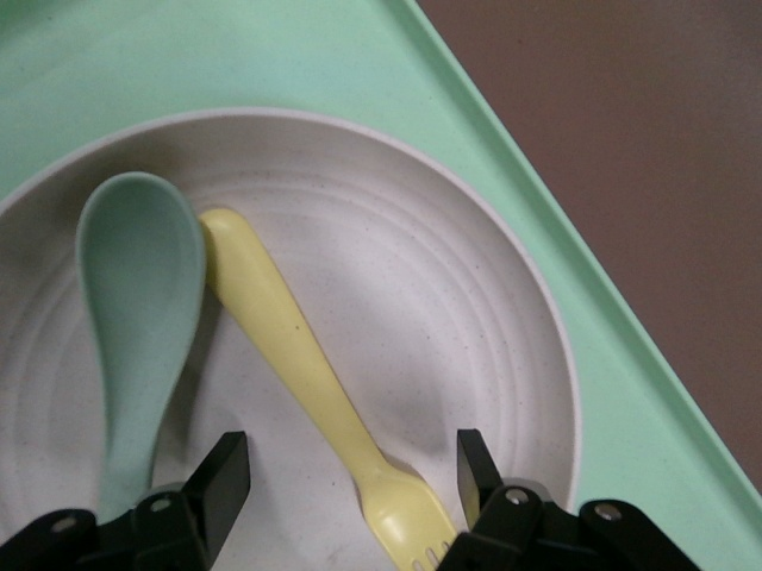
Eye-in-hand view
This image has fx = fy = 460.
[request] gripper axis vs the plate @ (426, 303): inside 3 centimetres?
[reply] No
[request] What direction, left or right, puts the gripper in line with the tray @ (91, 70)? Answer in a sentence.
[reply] Relative to the gripper, the tray @ (91, 70) is on the left.
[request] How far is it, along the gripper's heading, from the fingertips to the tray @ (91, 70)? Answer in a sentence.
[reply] The forward offset of the tray @ (91, 70) from the gripper's fingertips along the gripper's pointing direction is 0.7 centimetres.
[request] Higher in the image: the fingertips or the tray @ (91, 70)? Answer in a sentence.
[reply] The tray @ (91, 70) is higher in the image.
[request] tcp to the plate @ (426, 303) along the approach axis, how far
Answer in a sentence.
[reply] The approach depth from the fingertips to the plate @ (426, 303) is about 0.7 centimetres.
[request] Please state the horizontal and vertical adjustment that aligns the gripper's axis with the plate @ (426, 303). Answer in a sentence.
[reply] In the gripper's frame, pointing the fingers straight at the plate @ (426, 303) calls for a shift of 2.6 centimetres to the right and 5.3 centimetres up.
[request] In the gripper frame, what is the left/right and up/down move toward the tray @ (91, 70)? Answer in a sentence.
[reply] The alignment correction needed for the tray @ (91, 70) in the tool frame is 8.8 centimetres to the left and 13.3 centimetres up.
